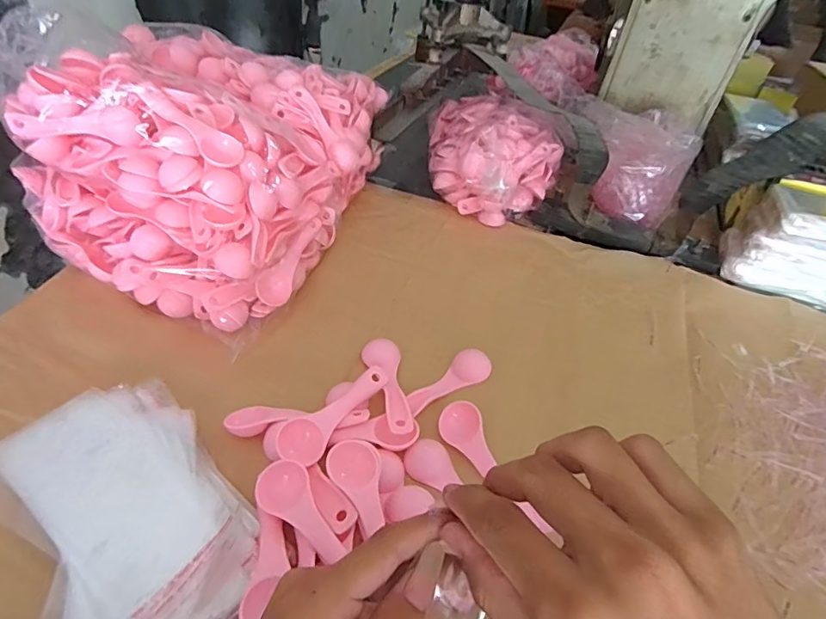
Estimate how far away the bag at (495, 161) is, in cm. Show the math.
Edges: (428, 153), (564, 153)
True size parallel to the image plane: about 19.9 cm
Apparent size = 564 - 428 = 136 px
Focal length: about 480 px
Depth = focal length * true size / apparent size = 480 * 19.9 / 136 = 70.2 cm
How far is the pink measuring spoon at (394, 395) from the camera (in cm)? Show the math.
Edges: (374, 339), (411, 431)
True size parallel to the image plane: about 8.6 cm
Apparent size = sqrt((411 - 374)^2 + (431 - 339)^2) = 99 px
Depth = focal length * true size / apparent size = 480 * 8.6 / 99 = 41.7 cm
